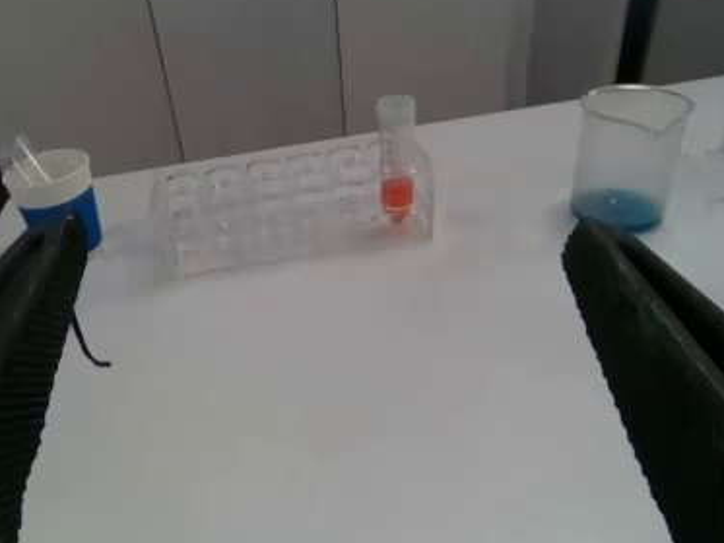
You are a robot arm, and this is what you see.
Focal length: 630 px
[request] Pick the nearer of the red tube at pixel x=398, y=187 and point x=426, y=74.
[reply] red tube at pixel x=398, y=187
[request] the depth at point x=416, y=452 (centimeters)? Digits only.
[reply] 39
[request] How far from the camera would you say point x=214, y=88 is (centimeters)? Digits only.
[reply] 138
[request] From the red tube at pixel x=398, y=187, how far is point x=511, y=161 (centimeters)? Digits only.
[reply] 19
